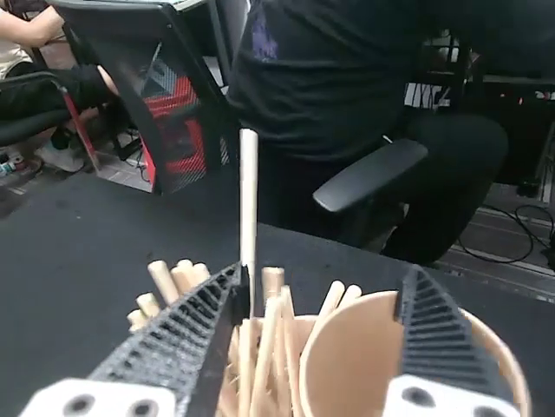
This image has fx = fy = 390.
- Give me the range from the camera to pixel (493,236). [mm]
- 1297 mm
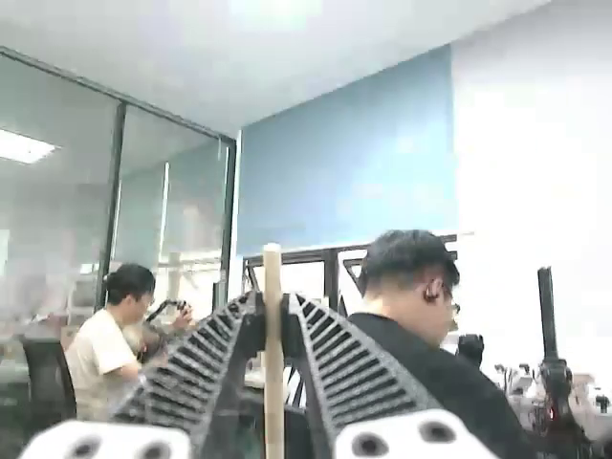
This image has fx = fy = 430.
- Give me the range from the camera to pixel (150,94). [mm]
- 2960 mm
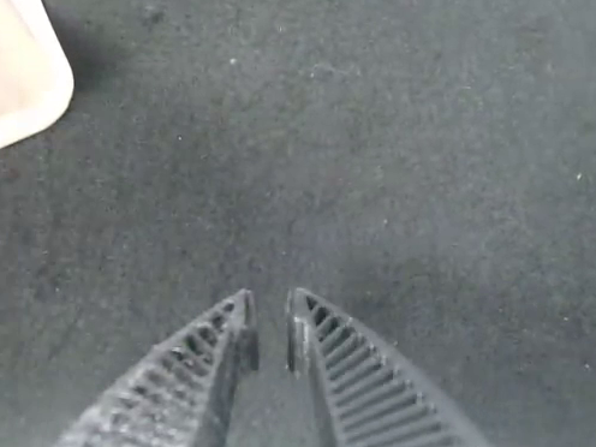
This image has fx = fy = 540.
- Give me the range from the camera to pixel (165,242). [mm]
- 180 mm
